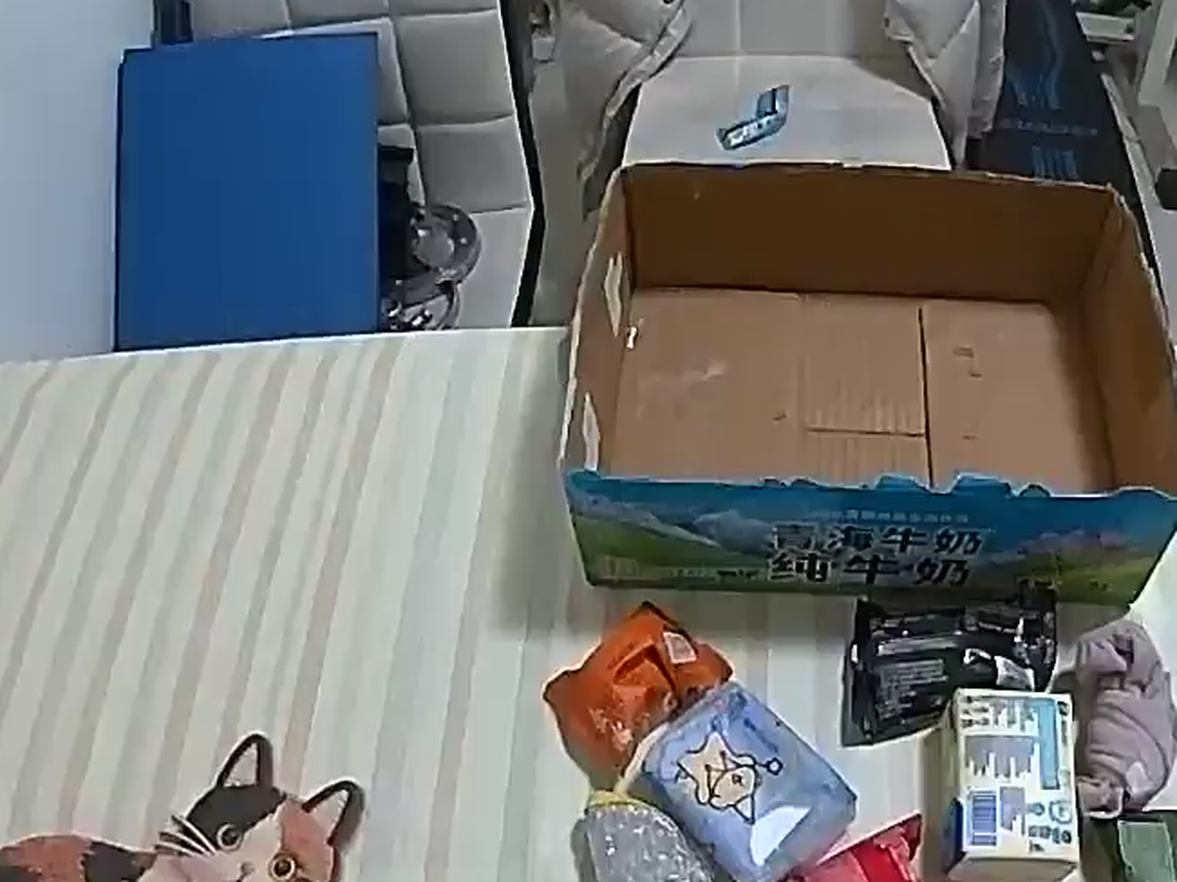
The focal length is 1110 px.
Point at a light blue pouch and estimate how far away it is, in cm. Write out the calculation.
Pixel: (747, 783)
Endpoints: (668, 721), (819, 859)
Size in pixels = √((819 − 668)² + (859 − 721)²) = 205 px
Actual size ≈ 10.1 cm
Distance from the camera = focal length × actual size ÷ size in pixels = 1110 × 10.1 ÷ 205 = 54.7 cm
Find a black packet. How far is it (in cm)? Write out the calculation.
Pixel: (937, 655)
Endpoints: (844, 669), (1054, 663)
Size in pixels = √((1054 − 844)² + (669 − 663)²) = 210 px
Actual size ≈ 11.4 cm
Distance from the camera = focal length × actual size ÷ size in pixels = 1110 × 11.4 ÷ 210 = 60.3 cm
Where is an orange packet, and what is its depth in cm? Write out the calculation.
Pixel: (633, 676)
Endpoints: (566, 747), (686, 635)
Size in pixels = √((686 − 566)² + (747 − 635)²) = 164 px
Actual size ≈ 8.6 cm
Distance from the camera = focal length × actual size ÷ size in pixels = 1110 × 8.6 ÷ 164 = 58.2 cm
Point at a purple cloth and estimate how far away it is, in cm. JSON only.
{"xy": [1127, 720], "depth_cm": 53.2}
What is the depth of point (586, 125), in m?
1.429
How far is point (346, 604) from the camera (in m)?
0.626
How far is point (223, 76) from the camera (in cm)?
98.3
